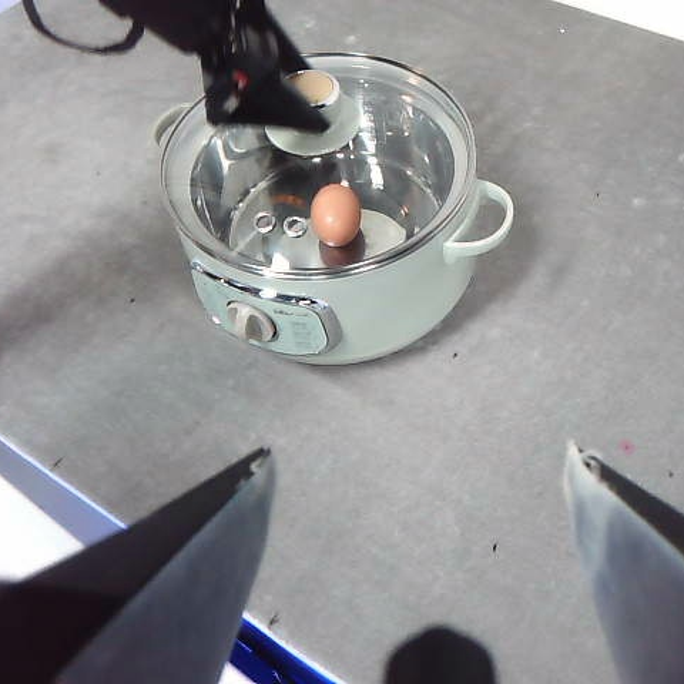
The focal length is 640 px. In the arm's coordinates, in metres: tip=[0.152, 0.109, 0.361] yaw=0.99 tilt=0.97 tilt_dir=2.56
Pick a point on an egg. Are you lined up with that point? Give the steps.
Egg: pixel (337, 214)
Where the gripper would land if lowered straight down: (422, 680)
Error right in the image: about -0.075 m
Error up in the image: about 0.320 m
Image right, in the arm's axes = (cos(yaw), sin(yaw)) = (cos(0.99), sin(0.99)) = (0.549, 0.836)
Image up, in the arm's axes = (-sin(yaw), cos(yaw)) = (-0.836, 0.549)
Move = error right * image right + error up * image up = -0.075 * (0.549, 0.836) + 0.320 * (-0.836, 0.549) = (-0.309, 0.113) m
New position = tip + move = (0.152, 0.109) + (-0.309, 0.113) = (-0.157, 0.222) m
Distance to move = sqrt((-0.309)^2 + 0.113^2) = 0.329 m
Lined up (within 0.02 m)? 0.329 >= 0.02, so no
